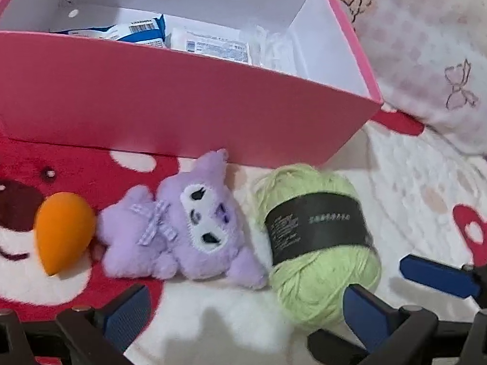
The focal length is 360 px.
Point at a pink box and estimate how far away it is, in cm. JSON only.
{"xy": [71, 90], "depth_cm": 20.2}
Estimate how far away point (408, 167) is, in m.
0.393
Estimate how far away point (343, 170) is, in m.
0.348
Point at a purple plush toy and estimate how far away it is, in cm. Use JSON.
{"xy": [188, 232], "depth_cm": 22.7}
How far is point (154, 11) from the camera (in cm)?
35.8
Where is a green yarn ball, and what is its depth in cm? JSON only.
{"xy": [308, 284], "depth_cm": 22.0}
